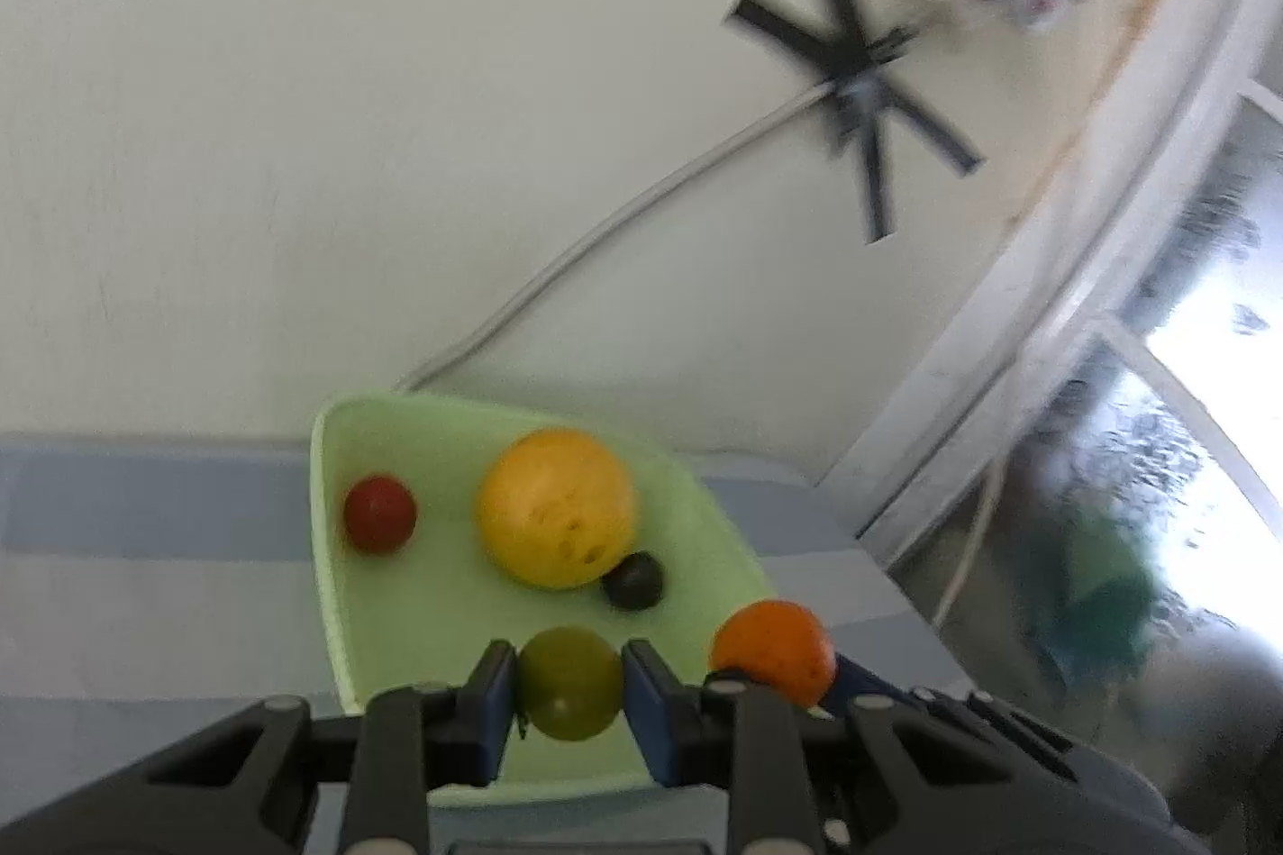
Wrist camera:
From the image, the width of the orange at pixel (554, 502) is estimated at 6.1 centimetres.
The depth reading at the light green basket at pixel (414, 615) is 24.8 centimetres.
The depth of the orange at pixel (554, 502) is 24.7 centimetres.
